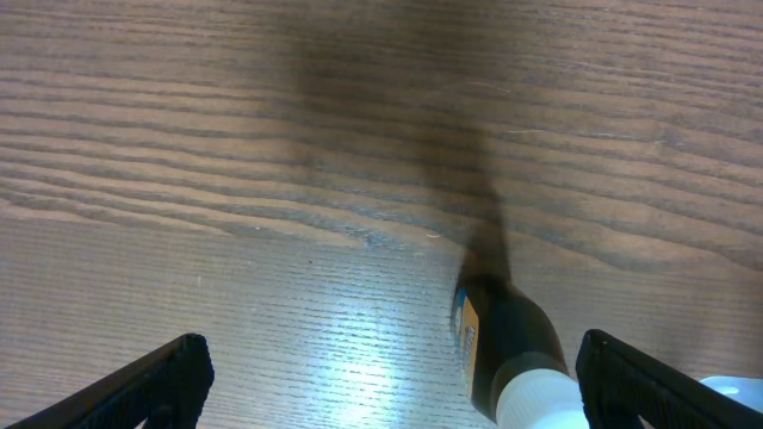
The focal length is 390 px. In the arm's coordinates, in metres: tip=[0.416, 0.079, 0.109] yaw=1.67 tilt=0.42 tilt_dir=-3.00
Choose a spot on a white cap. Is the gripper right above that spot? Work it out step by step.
White cap: at (539, 400)
Where the gripper would land: (387, 267)
Error right in the picture: about 0.043 m
Error up in the picture: about -0.016 m
Picture right, in the arm's axes = (cos(yaw), sin(yaw)) = (cos(1.67), sin(1.67)) = (-0.099, 0.995)
Picture up, in the arm's axes = (-sin(yaw), cos(yaw)) = (-0.995, -0.099)
Move = error right * picture right + error up * picture up = 0.043 * (-0.099, 0.995) + (-0.016) * (-0.995, -0.099) = (0.012, 0.044) m
Target = tip + move = (0.416, 0.079) + (0.012, 0.044) = (0.428, 0.123) m
Length of the move = sqrt(0.012^2 + 0.044^2) = 0.046 m
Lined up (within 0.02 m)? 0.046 >= 0.02, so no
